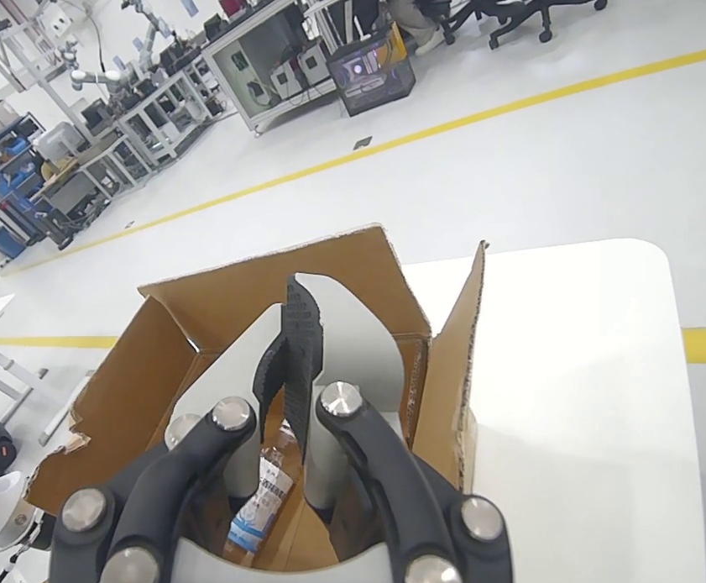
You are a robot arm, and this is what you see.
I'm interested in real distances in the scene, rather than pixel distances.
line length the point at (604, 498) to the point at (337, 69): 3.17 metres
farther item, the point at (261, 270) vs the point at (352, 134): the point at (352, 134)
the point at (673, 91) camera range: 1.76 metres
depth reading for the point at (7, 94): 4.78 metres
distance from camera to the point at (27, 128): 4.63 metres
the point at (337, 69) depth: 2.96 metres
